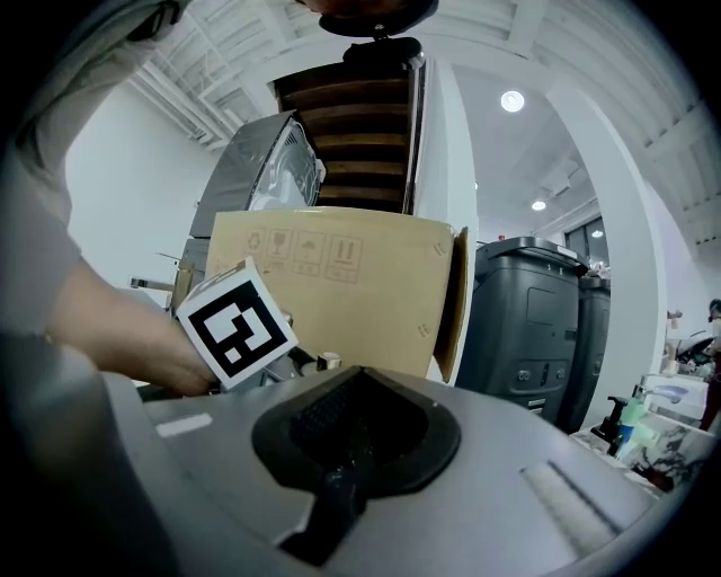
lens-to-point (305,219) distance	26.2 centimeters
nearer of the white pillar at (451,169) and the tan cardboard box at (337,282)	The tan cardboard box
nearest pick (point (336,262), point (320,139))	Point (336,262)
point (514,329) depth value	47.5 centimeters
